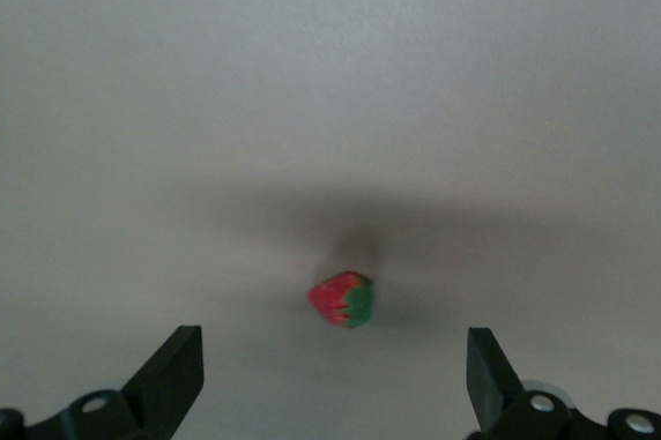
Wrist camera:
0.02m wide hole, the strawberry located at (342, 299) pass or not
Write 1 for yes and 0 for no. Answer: 0
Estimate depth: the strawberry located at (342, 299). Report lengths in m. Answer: 0.255m.
